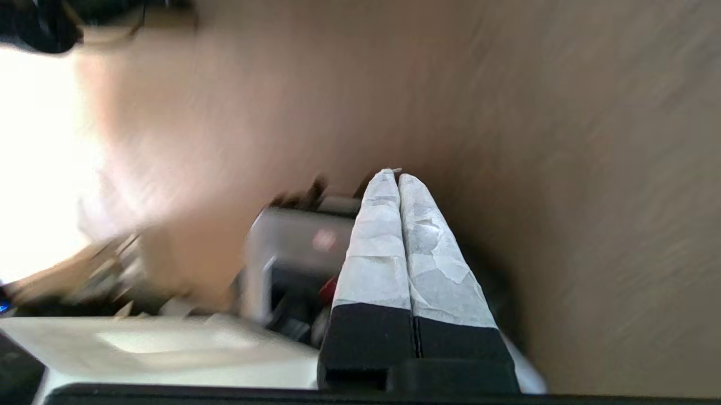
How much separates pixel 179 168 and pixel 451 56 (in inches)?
33.29

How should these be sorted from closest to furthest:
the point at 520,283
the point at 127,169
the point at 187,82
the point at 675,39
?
the point at 675,39 < the point at 520,283 < the point at 187,82 < the point at 127,169

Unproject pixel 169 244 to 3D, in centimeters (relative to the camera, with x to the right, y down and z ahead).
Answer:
(-67.3, 14.6, 124.6)

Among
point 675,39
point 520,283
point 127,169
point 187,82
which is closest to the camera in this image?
point 675,39

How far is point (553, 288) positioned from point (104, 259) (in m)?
1.55

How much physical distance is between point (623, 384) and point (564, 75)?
1.759ft

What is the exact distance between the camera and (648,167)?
1.663ft

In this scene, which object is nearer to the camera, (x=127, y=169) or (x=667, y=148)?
(x=667, y=148)

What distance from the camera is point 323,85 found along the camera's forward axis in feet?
2.39

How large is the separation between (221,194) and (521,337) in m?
0.82

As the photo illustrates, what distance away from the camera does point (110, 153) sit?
1242 mm

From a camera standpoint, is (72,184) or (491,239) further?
(72,184)

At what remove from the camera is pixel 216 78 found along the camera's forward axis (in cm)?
87.2

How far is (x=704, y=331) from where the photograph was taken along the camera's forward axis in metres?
0.54

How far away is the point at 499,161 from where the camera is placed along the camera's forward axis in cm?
60.6

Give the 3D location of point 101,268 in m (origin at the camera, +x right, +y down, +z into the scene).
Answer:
(-0.998, 0.250, 1.362)

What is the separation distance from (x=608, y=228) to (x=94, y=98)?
1458 mm

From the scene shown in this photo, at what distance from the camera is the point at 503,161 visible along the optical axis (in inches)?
23.77

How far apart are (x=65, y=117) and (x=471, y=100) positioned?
1480 millimetres

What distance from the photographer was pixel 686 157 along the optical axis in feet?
1.58

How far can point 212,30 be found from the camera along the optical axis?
0.83 meters

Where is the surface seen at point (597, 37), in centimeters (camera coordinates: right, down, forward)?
(31.8, -22.5, 48.8)

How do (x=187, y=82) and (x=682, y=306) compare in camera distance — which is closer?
(x=682, y=306)
